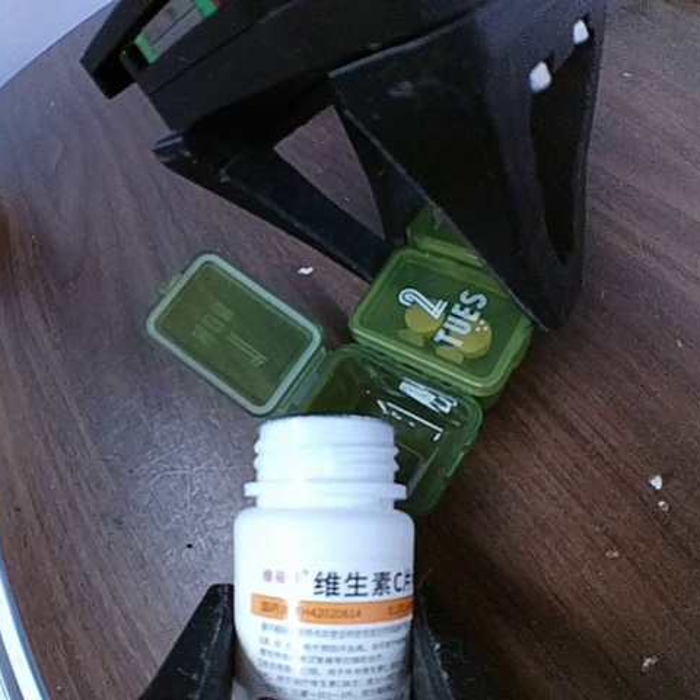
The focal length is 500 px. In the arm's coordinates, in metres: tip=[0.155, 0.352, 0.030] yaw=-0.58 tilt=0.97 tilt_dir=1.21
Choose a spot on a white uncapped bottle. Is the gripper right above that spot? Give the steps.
White uncapped bottle: pixel (324, 569)
Going straight down, the gripper lands at: (327, 611)
Gap right in the picture ≈ 0.009 m
Gap up in the picture ≈ 0.007 m
Picture right, in the arm's axes = (cos(yaw), sin(yaw)) = (cos(-0.58), sin(-0.58)) = (0.836, -0.548)
Picture up, in the arm's axes = (-sin(yaw), cos(yaw)) = (0.548, 0.836)
Move = gap right × picture right + gap up × picture up = 0.009 × (0.836, -0.548) + 0.007 × (0.548, 0.836) = (0.011, 0.001) m
Goal = tip + move = (0.155, 0.352) + (0.011, 0.001) = (0.166, 0.353) m
Length of the move = √(0.011² + 0.001²) = 0.011 m
Lined up (within 0.02 m)? 0.011 < 0.02, so yes
